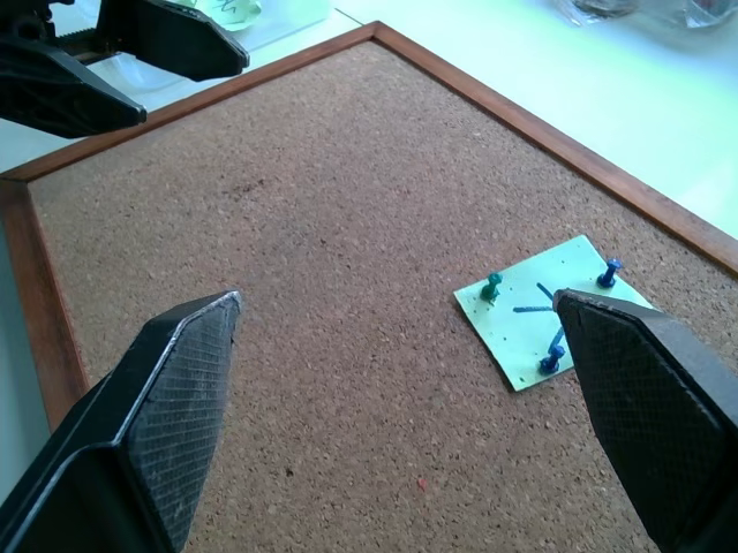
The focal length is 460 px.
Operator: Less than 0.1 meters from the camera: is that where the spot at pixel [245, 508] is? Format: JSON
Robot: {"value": false}
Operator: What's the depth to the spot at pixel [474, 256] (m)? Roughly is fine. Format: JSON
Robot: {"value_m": 0.22}
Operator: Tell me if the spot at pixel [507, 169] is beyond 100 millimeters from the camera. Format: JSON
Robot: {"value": true}
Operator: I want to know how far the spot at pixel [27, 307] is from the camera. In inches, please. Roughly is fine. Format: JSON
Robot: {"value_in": 9}
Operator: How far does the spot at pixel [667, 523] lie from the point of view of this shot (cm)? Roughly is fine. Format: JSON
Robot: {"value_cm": 7}
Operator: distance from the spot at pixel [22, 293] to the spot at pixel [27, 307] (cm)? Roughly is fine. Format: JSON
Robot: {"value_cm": 1}
